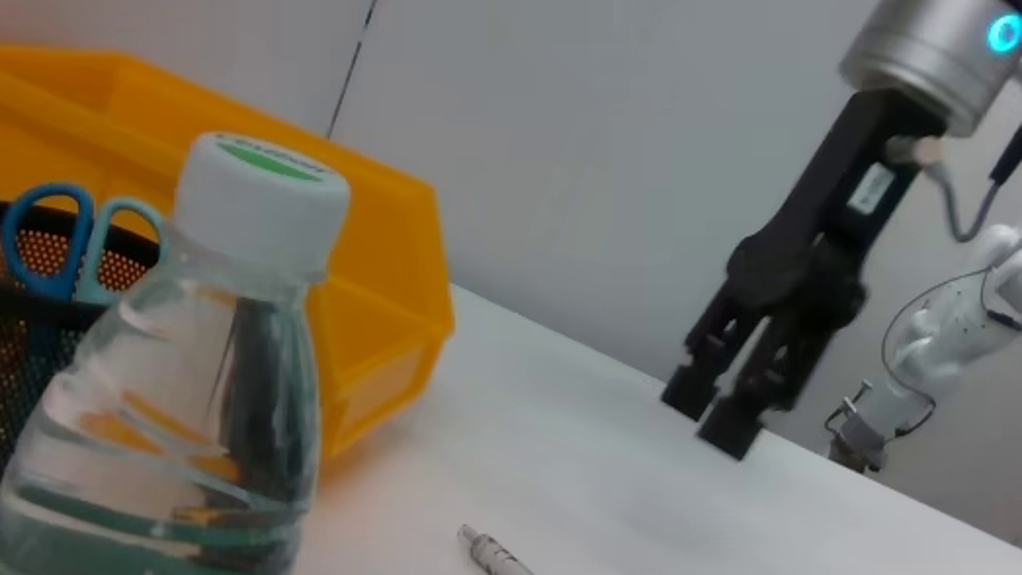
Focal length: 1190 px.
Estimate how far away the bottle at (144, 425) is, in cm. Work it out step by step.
Actual span: about 5.3 cm
Opposite edges: (44, 396), (316, 476)
Span in pixels = sqrt((316 - 44)^2 + (476 - 396)^2) = 284 px
Depth = focal length * actual span / span in pixels = 1190 * 5.3 / 284 = 22.2 cm
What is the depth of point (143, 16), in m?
0.656
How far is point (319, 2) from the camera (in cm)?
83.5
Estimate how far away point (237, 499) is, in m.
0.222
